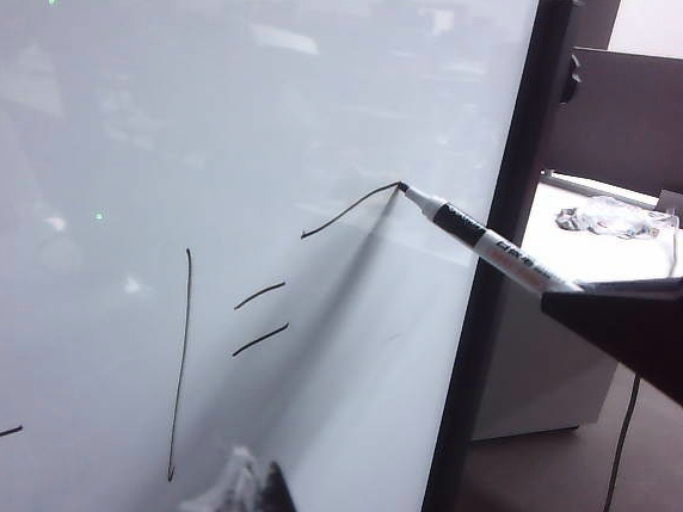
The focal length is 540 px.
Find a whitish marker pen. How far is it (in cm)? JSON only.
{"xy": [490, 246], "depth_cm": 28.8}
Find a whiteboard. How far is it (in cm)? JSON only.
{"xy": [118, 127], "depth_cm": 19.6}
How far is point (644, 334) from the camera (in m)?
0.244
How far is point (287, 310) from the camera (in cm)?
29.6
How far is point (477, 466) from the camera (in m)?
1.578
